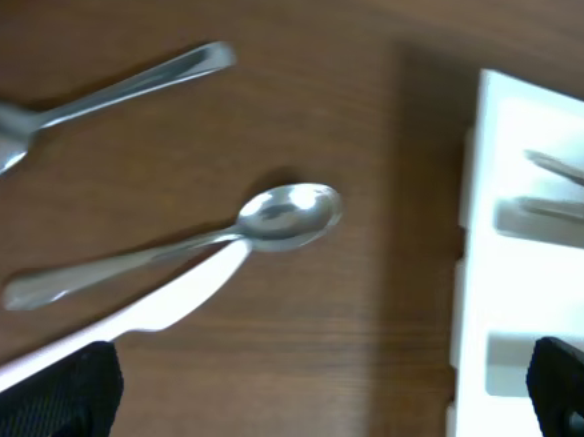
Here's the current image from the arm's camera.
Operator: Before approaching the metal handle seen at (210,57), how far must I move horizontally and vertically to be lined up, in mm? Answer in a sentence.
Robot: 77 millimeters to the left and 37 millimeters up should do it.
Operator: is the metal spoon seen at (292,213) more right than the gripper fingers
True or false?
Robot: false
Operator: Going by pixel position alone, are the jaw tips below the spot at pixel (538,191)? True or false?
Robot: True.
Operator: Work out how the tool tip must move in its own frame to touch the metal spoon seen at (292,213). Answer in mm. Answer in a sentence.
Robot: The hand-frame displacement from the fingertips to the metal spoon seen at (292,213) is 23 millimeters to the left, 56 millimeters down and 185 millimeters forward.
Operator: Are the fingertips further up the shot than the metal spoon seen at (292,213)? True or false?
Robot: False.
